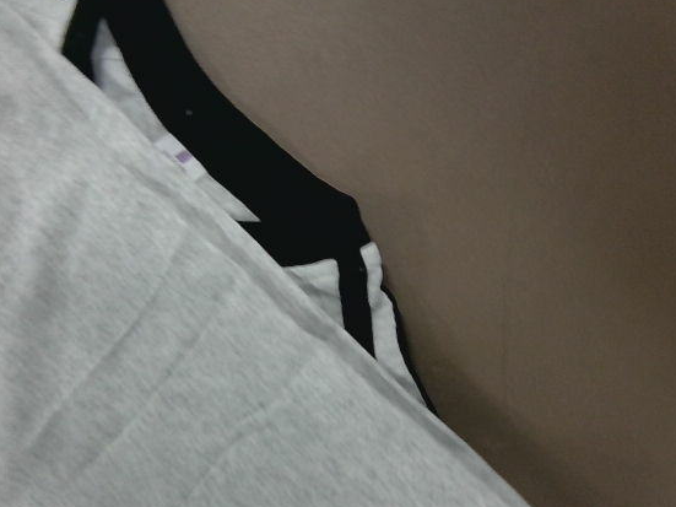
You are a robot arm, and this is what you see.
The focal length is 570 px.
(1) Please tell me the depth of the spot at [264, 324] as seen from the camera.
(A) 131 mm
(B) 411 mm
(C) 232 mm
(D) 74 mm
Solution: (C) 232 mm
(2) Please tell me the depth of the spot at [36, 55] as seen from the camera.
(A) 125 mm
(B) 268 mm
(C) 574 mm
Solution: (B) 268 mm
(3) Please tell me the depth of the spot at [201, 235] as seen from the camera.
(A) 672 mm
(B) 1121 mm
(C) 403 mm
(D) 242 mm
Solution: (D) 242 mm
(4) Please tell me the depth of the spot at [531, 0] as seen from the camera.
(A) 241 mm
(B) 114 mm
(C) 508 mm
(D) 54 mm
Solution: (A) 241 mm
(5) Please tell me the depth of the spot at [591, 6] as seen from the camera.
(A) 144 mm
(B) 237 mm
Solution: (B) 237 mm
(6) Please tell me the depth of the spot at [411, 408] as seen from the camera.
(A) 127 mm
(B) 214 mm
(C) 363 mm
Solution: (B) 214 mm
